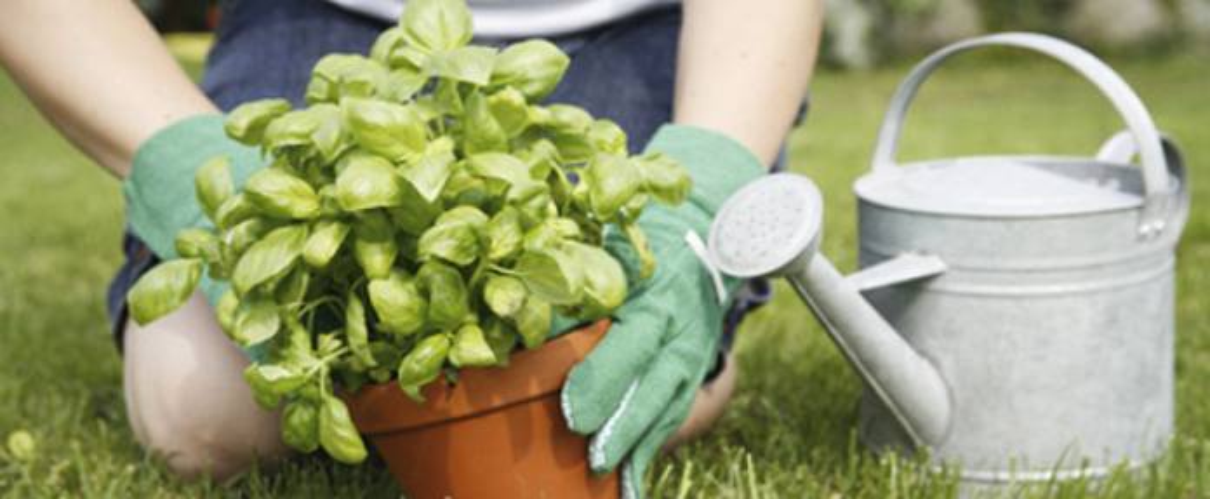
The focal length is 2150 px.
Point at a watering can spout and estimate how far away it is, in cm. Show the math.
Location: (835, 299)
Edges: (741, 192), (946, 432)
Size in pixels = sqrt((946 - 741)^2 + (432 - 192)^2) = 316 px
Actual size: about 20.5 cm
Distance from the camera = focal length * actual size / size in pixels = 2150 * 20.5 / 316 = 139.5 cm
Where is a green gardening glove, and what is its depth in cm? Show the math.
Location: (174, 183)
Edges: (153, 252), (207, 115)
Size in pixels = sqrt((207 - 153)^2 + (252 - 115)^2) = 147 px
Actual size: about 10.2 cm
Distance from the camera = focal length * actual size / size in pixels = 2150 * 10.2 / 147 = 149.2 cm
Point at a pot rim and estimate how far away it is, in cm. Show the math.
Location: (475, 386)
Edges: (353, 421), (604, 334)
Size in pixels = sqrt((604 - 353)^2 + (421 - 334)^2) = 266 px
Actual size: about 16.1 cm
Distance from the camera = focal length * actual size / size in pixels = 2150 * 16.1 / 266 = 130.1 cm
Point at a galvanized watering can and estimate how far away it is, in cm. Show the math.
Location: (995, 291)
Edges: (720, 214), (1172, 339)
Size in pixels = sqrt((1172 - 720)^2 + (339 - 214)^2) = 469 px
Actual size: about 32.2 cm
Distance from the camera = focal length * actual size / size in pixels = 2150 * 32.2 / 469 = 147.6 cm
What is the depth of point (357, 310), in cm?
125.7
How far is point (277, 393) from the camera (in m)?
1.255
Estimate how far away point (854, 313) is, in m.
1.421
